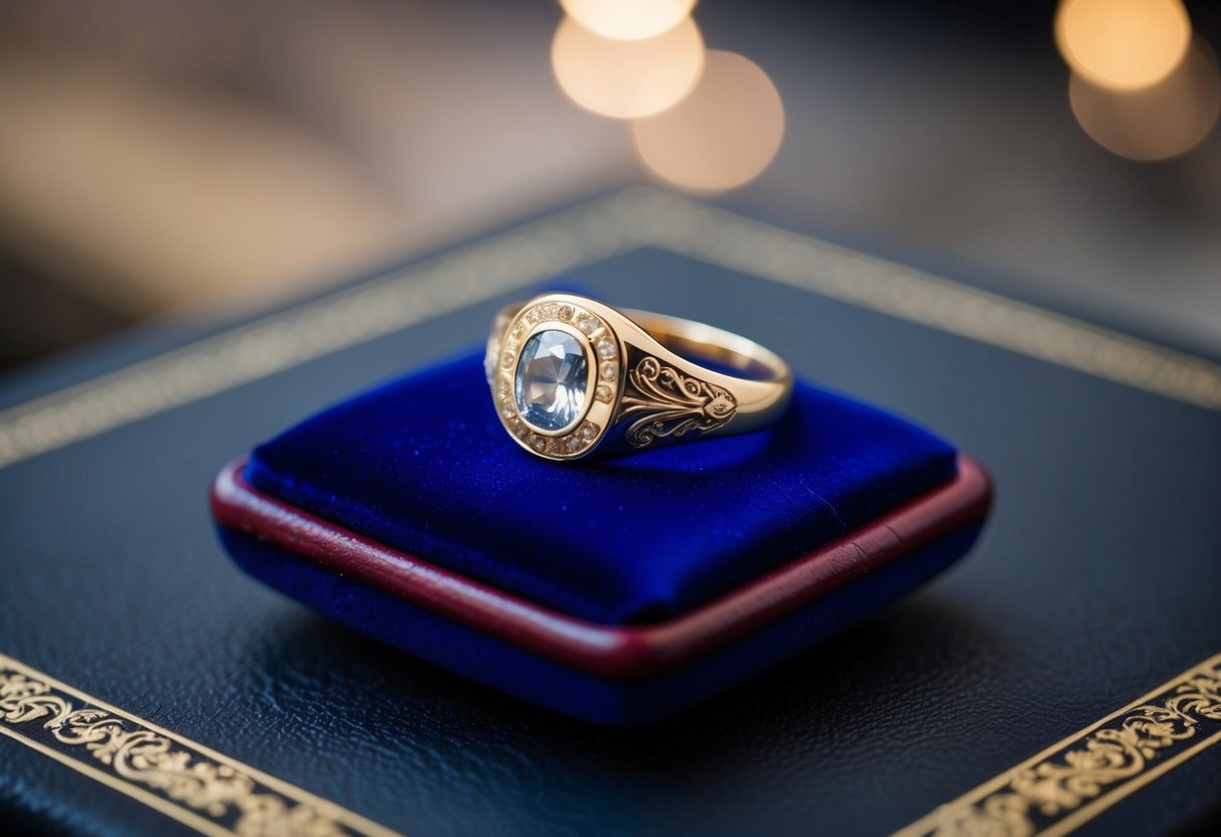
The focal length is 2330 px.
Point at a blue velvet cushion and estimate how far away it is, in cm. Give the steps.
Pixel: (594, 509)
Edges: (247, 475), (945, 480)
Size in the image = √((945 - 247)² + (480 - 475)²) = 698 px
Real size ≈ 5.1 cm
Distance from the camera = focal length × real size / size in the image = 2330 × 5.1 / 698 = 17.0 cm
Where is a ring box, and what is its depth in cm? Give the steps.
Pixel: (596, 542)
Edges: (217, 523), (968, 548)
Size in the image = √((968 - 217)² + (548 - 523)²) = 751 px
Real size ≈ 5.4 cm
Distance from the camera = focal length × real size / size in the image = 2330 × 5.4 / 751 = 16.8 cm
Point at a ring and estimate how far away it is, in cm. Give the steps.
Pixel: (624, 379)
Edges: (485, 370), (790, 389)
Size in the image = √((790 - 485)² + (389 - 370)²) = 306 px
Real size ≈ 2.2 cm
Distance from the camera = focal length × real size / size in the image = 2330 × 2.2 / 306 = 16.8 cm
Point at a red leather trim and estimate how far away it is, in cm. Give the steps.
Pixel: (584, 634)
Edges: (217, 517), (980, 517)
Size in the image = 980 - 217 = 763 px
Real size ≈ 5.4 cm
Distance from the camera = focal length × real size / size in the image = 2330 × 5.4 / 763 = 16.5 cm
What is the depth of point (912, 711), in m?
0.17
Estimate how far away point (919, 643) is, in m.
0.18
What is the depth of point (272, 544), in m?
0.17
